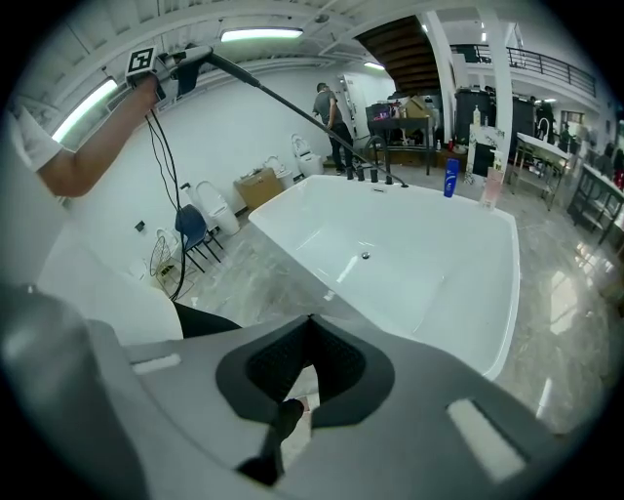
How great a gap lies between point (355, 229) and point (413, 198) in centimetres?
54.0

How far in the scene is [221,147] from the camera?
2.212 m

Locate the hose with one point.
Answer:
(292, 107)

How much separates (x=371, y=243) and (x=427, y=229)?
17.65 inches

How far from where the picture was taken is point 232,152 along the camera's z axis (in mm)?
2364

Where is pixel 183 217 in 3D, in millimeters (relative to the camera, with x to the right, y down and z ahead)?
(-1860, -402, 1703)

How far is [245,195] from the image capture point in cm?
251.8

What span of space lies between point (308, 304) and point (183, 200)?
286.9 centimetres

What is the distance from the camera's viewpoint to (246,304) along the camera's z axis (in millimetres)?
1221

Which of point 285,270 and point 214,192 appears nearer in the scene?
point 285,270

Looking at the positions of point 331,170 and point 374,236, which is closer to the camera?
point 374,236

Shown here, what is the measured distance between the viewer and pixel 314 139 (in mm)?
3212

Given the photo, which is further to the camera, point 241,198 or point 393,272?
point 241,198

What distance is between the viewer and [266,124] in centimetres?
247.8

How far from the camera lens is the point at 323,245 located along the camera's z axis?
1311mm

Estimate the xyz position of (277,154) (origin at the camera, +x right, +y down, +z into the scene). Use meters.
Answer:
(-0.778, -1.986, 2.894)

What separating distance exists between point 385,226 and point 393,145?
235.2 centimetres

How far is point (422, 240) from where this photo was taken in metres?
0.765
